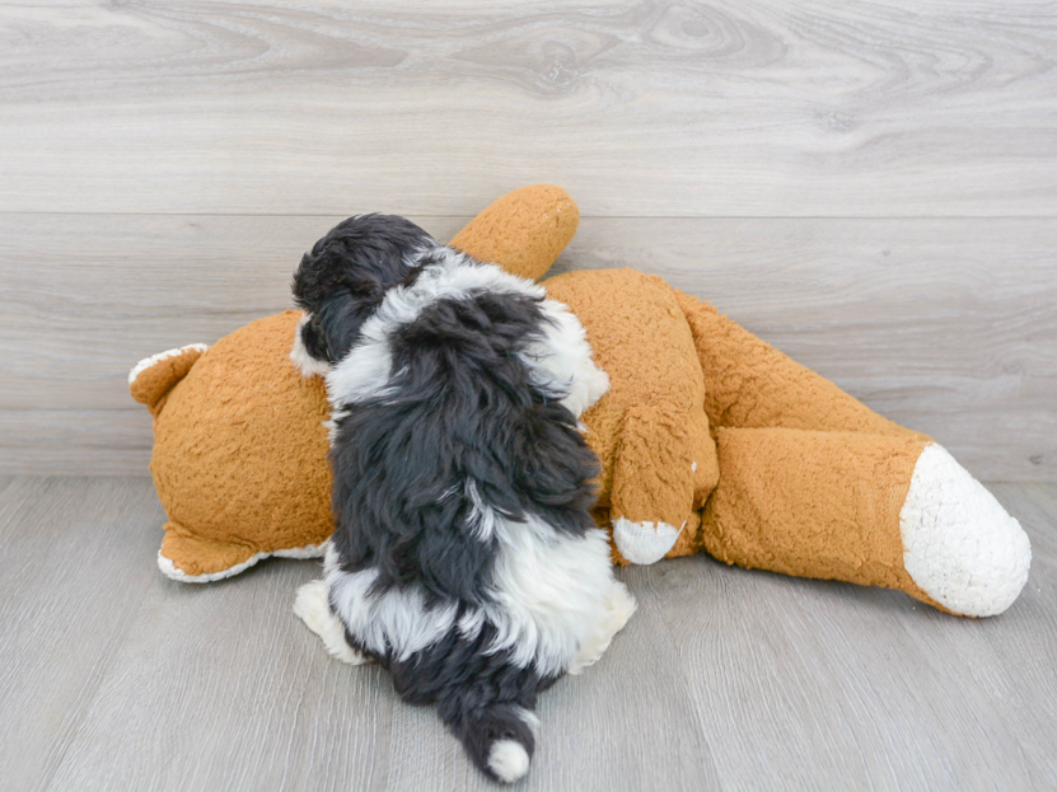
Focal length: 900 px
The stuffed animal length? Tell me briefly.
Around 57.0 cm long.
depth from camera for the stuffed animal
Tell me briefly.
It's roughly 54.5 cm from the lens.
Before the grasp: does the stuffed animal fit within a 40 cm grip aperture?
yes
